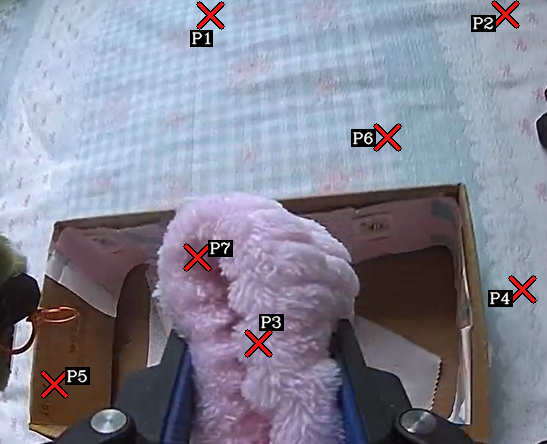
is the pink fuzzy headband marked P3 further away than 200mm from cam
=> no
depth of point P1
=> 534mm
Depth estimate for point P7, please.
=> 116mm
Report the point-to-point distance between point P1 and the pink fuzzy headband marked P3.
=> 521mm
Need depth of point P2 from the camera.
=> 399mm
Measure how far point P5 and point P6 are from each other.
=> 356mm
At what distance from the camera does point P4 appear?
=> 323mm
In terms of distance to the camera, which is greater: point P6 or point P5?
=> point P6
